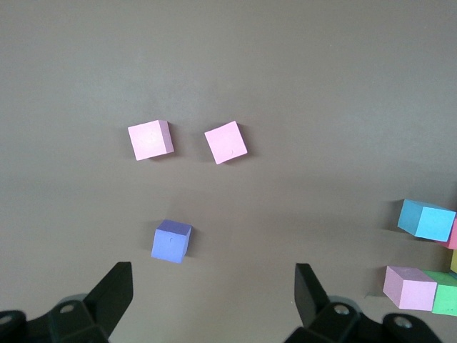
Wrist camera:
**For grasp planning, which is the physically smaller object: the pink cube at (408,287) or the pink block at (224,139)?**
the pink block

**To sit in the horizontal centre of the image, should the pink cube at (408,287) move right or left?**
left

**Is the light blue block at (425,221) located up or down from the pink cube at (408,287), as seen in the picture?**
up

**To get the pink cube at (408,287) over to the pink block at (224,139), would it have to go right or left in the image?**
left

